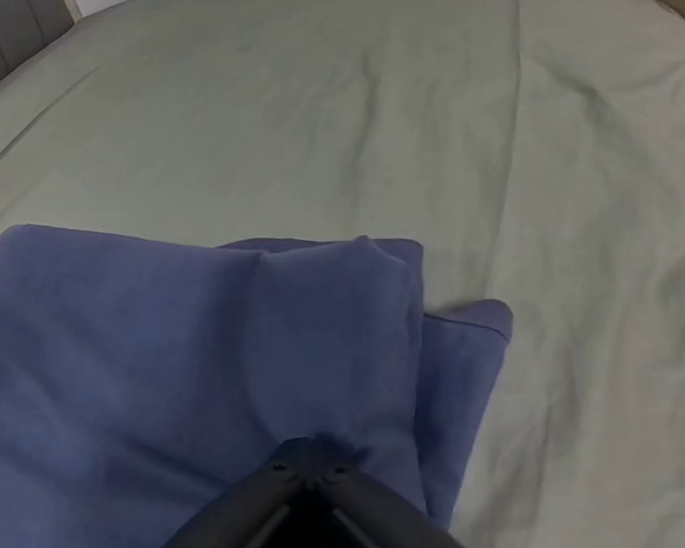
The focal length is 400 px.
- Which one is closer to the lens, the spot at pixel (274, 505) or the spot at pixel (173, 195), in this image?
- the spot at pixel (274, 505)
- How far does the spot at pixel (173, 195) sit from the spot at pixel (179, 421) in m? No need to be exact.
- They're about 0.14 m apart.
- How far away does the spot at pixel (179, 421) sit from the point where this was shot in m? No need to be exact.
- Roughly 0.11 m.
- Estimate how far the spot at pixel (367, 322) lies from the spot at pixel (377, 353) in the physical scene. Use m. No need to be exact.
- The distance is about 0.01 m.
